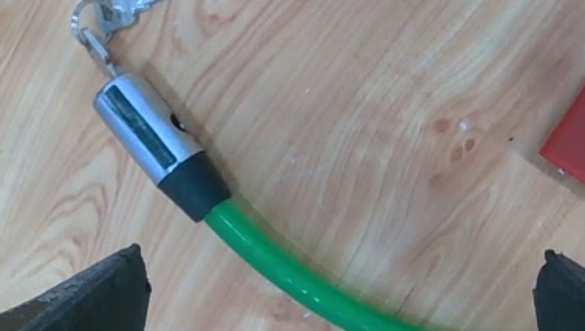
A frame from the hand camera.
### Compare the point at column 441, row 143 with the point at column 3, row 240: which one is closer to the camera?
the point at column 441, row 143

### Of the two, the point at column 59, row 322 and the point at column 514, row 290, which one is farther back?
the point at column 514, row 290

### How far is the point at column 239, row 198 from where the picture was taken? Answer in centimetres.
25.7 cm

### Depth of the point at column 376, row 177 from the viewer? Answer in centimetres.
23.6 cm

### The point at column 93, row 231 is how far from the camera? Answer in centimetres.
28.3 cm

